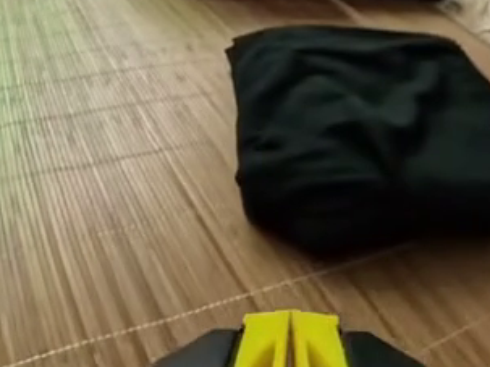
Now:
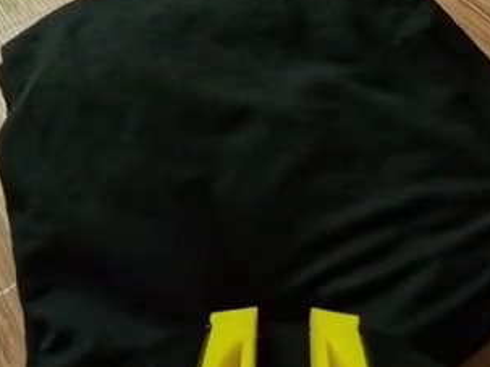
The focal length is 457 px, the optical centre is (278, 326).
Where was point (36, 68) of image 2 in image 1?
[266, 82]
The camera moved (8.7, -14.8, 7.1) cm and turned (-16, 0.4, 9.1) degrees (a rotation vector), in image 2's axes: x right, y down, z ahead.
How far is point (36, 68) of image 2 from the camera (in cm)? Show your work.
Same point in image 1: (266, 82)
Lens distortion: too large to triangulate
Depth by eye ≈ 22.0 cm
